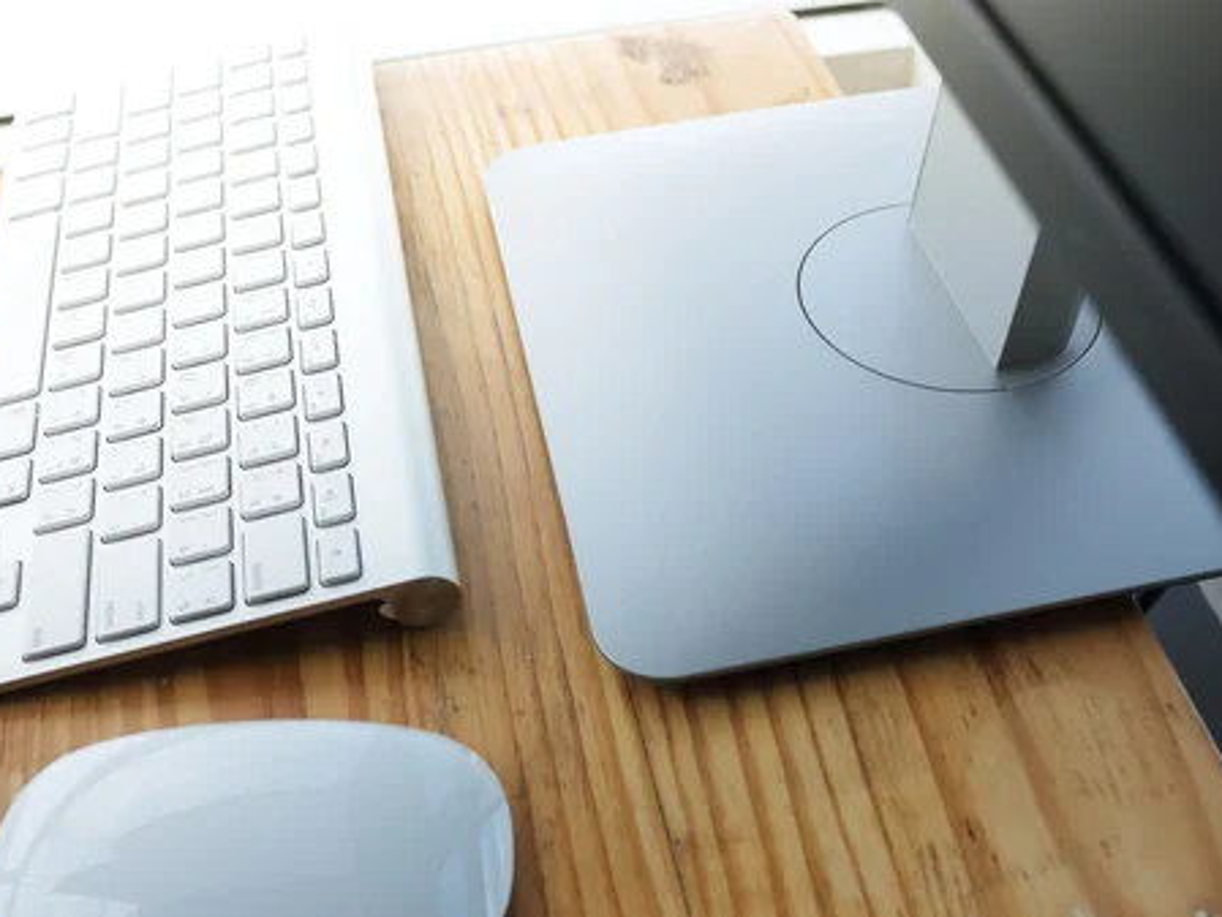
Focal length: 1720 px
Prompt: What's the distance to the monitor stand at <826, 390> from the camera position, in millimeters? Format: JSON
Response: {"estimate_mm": 497}

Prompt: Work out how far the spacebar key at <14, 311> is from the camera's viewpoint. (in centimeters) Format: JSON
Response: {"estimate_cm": 51.8}

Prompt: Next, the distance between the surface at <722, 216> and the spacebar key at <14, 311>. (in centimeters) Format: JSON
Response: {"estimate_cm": 22.1}

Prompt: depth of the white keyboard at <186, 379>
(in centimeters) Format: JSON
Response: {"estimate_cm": 49.2}

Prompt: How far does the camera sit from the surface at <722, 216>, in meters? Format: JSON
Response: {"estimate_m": 0.554}

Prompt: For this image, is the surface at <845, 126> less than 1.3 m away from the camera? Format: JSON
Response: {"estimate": true}

